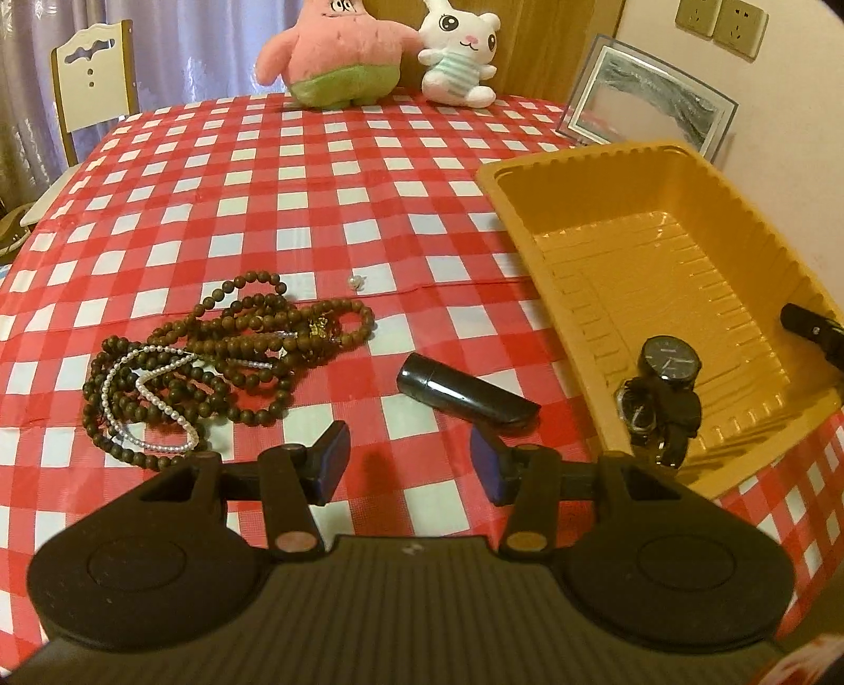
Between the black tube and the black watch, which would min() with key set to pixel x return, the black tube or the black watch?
The black tube
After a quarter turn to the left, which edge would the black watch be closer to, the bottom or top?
Top
